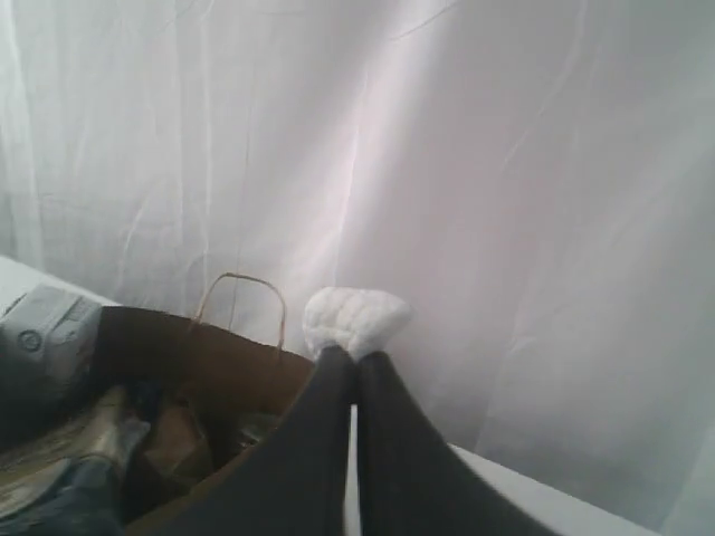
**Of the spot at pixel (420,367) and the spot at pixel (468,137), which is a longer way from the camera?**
The spot at pixel (420,367), by depth.

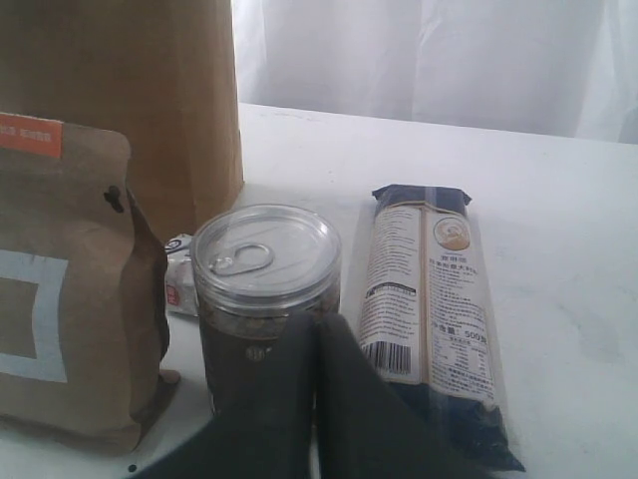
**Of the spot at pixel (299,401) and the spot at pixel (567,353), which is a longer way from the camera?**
The spot at pixel (567,353), by depth.

